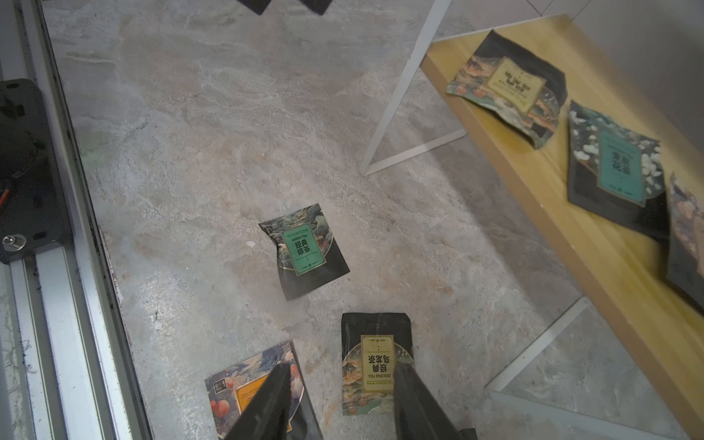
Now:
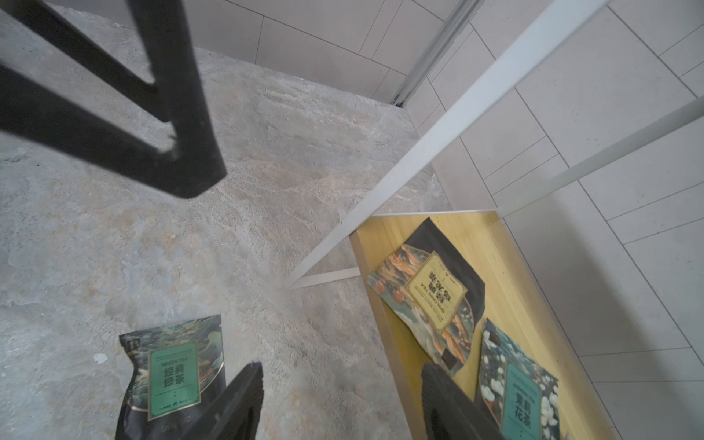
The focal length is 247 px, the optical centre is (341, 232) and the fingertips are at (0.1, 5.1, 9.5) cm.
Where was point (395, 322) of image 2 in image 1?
[481, 114]
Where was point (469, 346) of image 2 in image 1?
[557, 122]
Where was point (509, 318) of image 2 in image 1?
[597, 104]
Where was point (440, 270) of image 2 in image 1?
[514, 70]
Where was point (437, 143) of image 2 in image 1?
out of view
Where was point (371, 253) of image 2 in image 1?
[445, 69]
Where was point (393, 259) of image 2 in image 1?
[466, 69]
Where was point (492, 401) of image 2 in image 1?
[587, 159]
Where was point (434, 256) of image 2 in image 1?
[506, 60]
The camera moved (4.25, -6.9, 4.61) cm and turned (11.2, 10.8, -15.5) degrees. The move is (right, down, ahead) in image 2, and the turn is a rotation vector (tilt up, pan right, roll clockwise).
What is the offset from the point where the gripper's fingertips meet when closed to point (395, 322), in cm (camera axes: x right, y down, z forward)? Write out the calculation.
Same point in image 1: (481, 114)
Lens distortion: small, but non-square pixels can throw off triangulation
Depth ~ 15.7 cm
Right of the camera ~ 3.4 cm
Down from the camera ~ 5.3 cm
From the fingertips = (right, down, depth) - fingertips = (3.4, 5.3, 15.7) - (0.1, 5.1, 9.5) = (3.3, 0.2, 6.2) cm
Between the fingers? no
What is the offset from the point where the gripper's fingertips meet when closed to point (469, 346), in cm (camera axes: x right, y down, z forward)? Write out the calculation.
Same point in image 1: (557, 122)
Lens distortion: small, but non-square pixels can throw off triangulation
Depth ~ 16.9 cm
Right of the camera ~ 8.8 cm
Down from the camera ~ 7.3 cm
From the fingertips = (right, down, depth) - fingertips = (8.8, 7.3, 16.9) - (0.1, 5.1, 9.5) = (8.7, 2.2, 7.4) cm
Between the fingers? no
